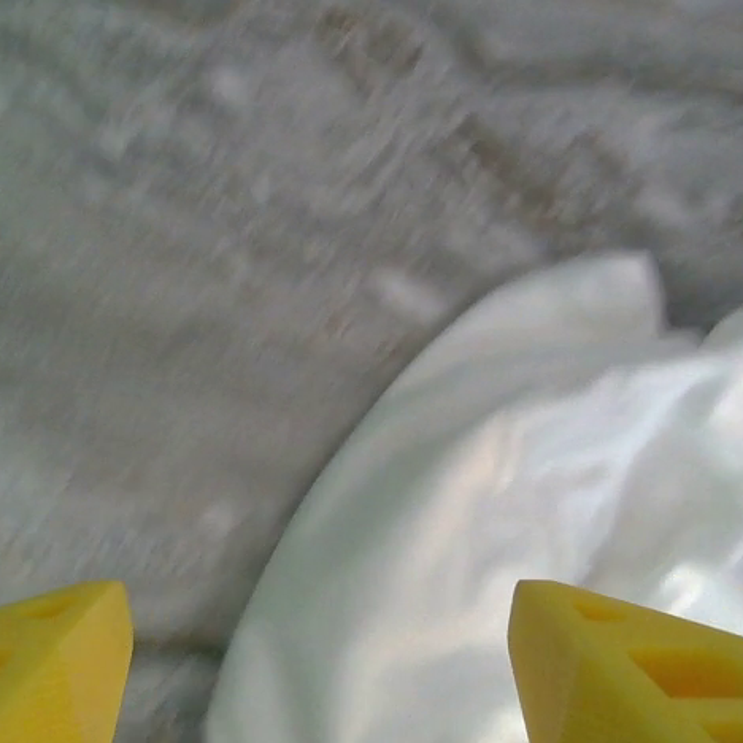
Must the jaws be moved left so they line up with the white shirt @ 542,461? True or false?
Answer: False
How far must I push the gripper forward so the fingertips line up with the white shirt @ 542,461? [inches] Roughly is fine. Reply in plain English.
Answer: Ignoring sideways offset, the white shirt @ 542,461 is ahead of the fingertips along the gripper's pointing direction by 4 in.
